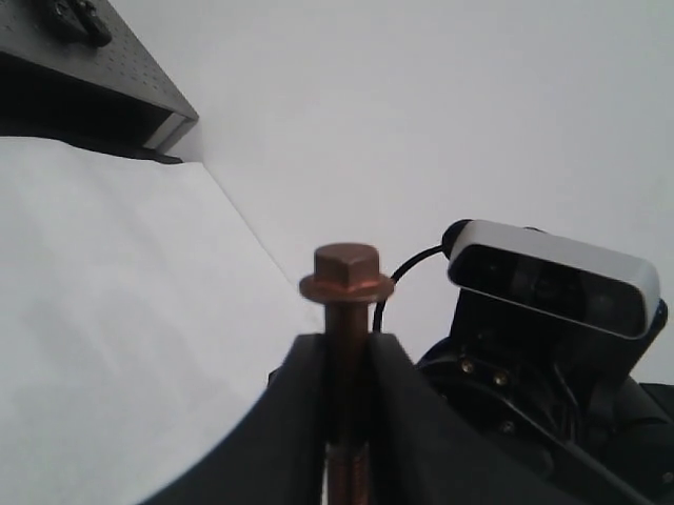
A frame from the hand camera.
Q: Tell me how far it is between the spot at (x=45, y=65) and the spot at (x=343, y=457).
1. 100 centimetres 2. 54 centimetres 3. 16 centimetres 4. 29 centimetres
A: 2.
Q: Give me the range from the camera to the spot at (x=533, y=345).
1. 62 centimetres 2. 106 centimetres 3. 22 centimetres 4. 37 centimetres
A: 3.
Q: What's the range from the camera to the spot at (x=45, y=65)?
1. 52 centimetres 2. 86 centimetres
A: 1.
